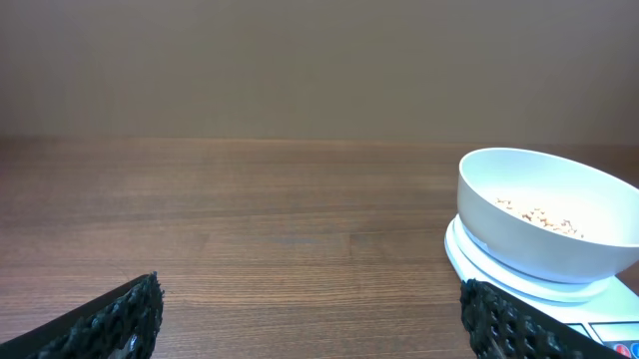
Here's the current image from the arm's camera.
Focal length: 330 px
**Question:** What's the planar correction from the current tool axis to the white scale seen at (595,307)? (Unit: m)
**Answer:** 0.241 meters to the right, then 0.151 meters down

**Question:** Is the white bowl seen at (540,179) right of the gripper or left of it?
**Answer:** Right

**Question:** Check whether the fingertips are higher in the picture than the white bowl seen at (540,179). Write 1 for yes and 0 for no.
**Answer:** 0

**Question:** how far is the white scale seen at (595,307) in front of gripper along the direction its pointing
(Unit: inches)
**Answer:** 5.2 inches

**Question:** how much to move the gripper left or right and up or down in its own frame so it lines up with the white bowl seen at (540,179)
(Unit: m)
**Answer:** 0.254 meters to the right, then 0.089 meters down

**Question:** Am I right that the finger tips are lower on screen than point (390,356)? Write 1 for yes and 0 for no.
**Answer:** 0

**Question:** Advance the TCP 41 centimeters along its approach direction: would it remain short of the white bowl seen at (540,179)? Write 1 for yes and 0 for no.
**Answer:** 0

